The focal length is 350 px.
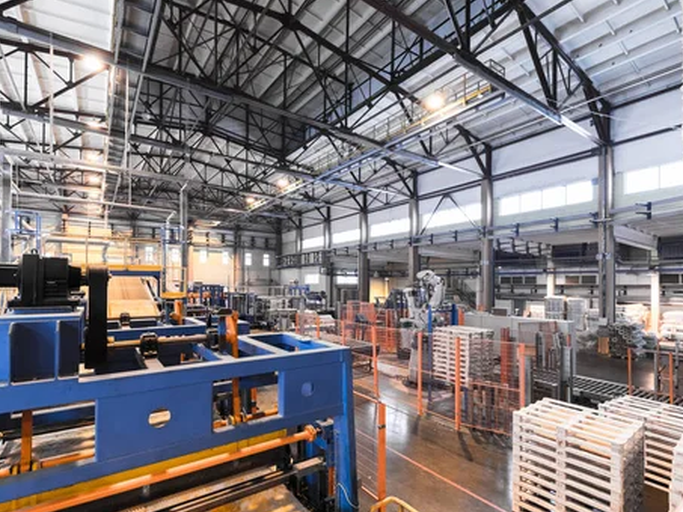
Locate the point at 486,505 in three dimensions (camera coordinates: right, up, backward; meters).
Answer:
(2.06, -3.59, -5.08)

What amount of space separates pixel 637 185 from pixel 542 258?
9.88 m

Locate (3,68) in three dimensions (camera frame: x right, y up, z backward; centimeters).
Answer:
(-739, 409, -728)

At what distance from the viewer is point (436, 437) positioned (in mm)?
7035

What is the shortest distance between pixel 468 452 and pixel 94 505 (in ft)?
20.4

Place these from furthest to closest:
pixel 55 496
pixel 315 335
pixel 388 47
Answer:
pixel 315 335 → pixel 388 47 → pixel 55 496

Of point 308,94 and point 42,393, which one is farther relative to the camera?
point 308,94

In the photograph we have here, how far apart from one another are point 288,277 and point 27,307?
31308 mm

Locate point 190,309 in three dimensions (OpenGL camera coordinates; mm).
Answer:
(-3214, -1141, -7180)

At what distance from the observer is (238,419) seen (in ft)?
6.77

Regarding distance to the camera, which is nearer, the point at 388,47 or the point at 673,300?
the point at 388,47

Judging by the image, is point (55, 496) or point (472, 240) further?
point (472, 240)

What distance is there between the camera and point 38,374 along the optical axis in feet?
4.99

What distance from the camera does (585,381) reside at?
373 inches

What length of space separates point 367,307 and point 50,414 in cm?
1694

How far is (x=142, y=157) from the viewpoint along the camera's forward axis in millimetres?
16057

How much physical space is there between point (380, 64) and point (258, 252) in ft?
75.7

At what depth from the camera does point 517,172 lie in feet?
53.3

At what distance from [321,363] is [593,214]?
50.0ft

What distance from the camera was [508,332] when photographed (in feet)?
38.9

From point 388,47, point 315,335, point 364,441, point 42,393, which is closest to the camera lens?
point 42,393

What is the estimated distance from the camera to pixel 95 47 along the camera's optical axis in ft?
22.1

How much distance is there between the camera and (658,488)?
18.2ft
